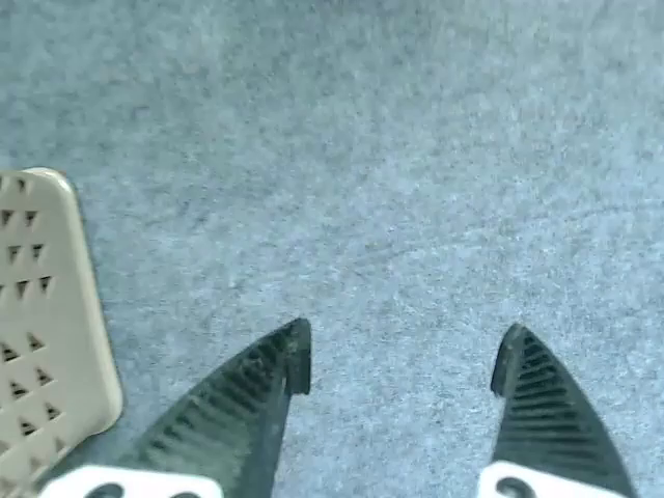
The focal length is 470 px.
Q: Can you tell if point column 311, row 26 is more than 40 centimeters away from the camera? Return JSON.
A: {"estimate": false}
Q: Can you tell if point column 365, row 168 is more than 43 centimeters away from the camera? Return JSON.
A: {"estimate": false}
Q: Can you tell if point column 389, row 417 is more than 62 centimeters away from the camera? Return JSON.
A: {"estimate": false}
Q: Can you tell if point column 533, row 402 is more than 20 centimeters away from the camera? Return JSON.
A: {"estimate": false}
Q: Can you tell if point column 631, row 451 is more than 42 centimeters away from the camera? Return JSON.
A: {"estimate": false}
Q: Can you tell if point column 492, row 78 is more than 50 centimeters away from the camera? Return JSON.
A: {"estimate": false}
